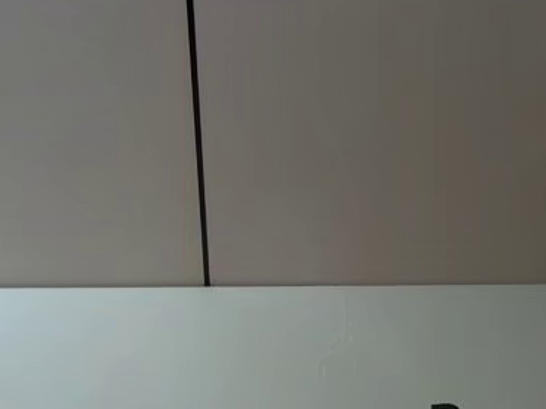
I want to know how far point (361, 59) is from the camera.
Approx. 15.8 in.

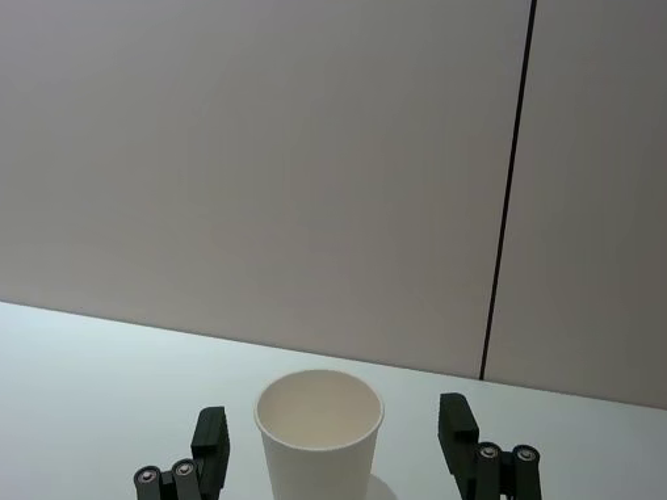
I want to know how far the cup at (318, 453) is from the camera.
Approx. 13.4 in.

